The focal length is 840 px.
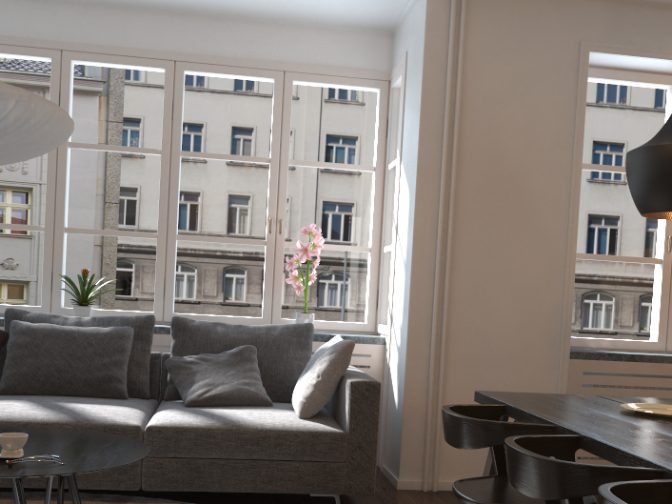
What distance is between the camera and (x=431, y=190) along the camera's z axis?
466 centimetres

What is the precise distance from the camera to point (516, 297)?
469 cm

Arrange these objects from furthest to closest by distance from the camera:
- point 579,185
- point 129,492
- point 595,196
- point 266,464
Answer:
point 595,196 → point 579,185 → point 129,492 → point 266,464

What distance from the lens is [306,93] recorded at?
196ft

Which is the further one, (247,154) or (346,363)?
(247,154)

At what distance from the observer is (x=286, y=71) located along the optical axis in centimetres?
555

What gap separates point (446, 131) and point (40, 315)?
2478 mm

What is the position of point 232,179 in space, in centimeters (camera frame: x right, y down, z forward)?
(-724, -502, 5998)

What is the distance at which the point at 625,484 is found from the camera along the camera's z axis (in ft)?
5.89

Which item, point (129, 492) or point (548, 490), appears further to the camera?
point (129, 492)

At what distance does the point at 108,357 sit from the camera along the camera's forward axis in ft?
14.8

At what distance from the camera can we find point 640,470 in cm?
198

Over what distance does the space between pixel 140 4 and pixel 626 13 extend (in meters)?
2.91

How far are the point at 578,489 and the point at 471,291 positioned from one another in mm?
2693

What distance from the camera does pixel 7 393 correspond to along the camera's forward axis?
4376 millimetres

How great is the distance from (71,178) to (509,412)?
196 feet

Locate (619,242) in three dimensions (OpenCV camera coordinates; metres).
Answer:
(16.95, -0.56, 50.34)

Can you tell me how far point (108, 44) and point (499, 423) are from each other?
3.84 meters

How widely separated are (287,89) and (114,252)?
5558cm

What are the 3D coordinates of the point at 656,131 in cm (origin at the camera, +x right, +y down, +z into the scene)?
(1910, -717, 5071)

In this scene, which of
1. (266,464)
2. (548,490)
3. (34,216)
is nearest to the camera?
(548,490)

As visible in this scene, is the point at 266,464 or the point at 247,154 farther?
the point at 247,154

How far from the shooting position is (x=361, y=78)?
5610 millimetres
